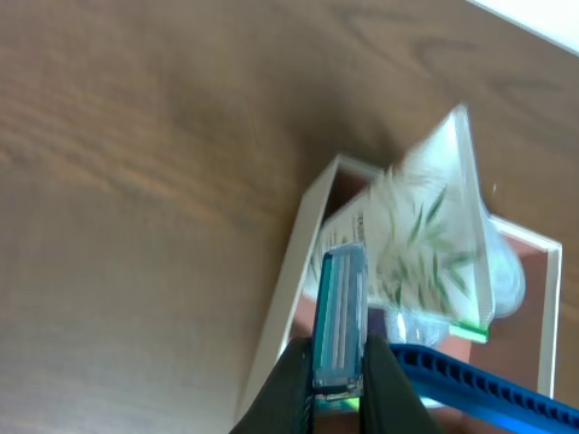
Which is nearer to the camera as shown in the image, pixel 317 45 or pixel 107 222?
pixel 107 222

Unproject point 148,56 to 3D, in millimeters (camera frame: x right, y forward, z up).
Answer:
(-117, 340, 135)

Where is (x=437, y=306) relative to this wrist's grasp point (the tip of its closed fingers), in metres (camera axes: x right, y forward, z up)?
(0.046, 0.046, 0.001)

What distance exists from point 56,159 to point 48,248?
0.218ft

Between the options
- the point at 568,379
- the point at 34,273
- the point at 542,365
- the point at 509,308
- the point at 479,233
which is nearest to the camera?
the point at 479,233

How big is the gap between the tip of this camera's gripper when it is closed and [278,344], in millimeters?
138

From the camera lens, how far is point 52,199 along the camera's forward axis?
298 millimetres

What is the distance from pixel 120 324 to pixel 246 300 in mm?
89

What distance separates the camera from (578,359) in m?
0.363

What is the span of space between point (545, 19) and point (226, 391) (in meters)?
0.533

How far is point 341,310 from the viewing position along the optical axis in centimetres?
8.9

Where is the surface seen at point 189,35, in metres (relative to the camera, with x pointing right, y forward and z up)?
(-0.086, 0.353, 0.160)

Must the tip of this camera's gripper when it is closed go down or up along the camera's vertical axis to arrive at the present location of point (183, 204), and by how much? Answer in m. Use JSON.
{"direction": "up", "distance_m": 0.044}

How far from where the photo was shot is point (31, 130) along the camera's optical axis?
30.6 centimetres

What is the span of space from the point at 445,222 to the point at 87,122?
28.6 centimetres

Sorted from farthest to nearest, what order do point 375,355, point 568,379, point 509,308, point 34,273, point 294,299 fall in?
point 568,379 → point 34,273 → point 294,299 → point 509,308 → point 375,355

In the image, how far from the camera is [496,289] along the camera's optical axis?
0.173 m

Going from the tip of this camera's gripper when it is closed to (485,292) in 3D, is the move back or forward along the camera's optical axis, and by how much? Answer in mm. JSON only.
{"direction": "forward", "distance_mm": 30}

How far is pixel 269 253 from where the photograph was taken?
1.057 feet

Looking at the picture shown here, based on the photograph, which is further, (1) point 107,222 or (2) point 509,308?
(1) point 107,222

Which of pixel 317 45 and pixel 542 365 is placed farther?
pixel 317 45

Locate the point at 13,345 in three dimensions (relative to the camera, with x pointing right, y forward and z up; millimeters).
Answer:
(-178, 271, -84)

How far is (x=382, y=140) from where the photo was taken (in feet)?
1.221

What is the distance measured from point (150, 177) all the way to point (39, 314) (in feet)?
0.391

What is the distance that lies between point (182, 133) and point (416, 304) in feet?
0.816

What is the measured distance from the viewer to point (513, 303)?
0.576 ft

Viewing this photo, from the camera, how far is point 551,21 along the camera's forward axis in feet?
1.450
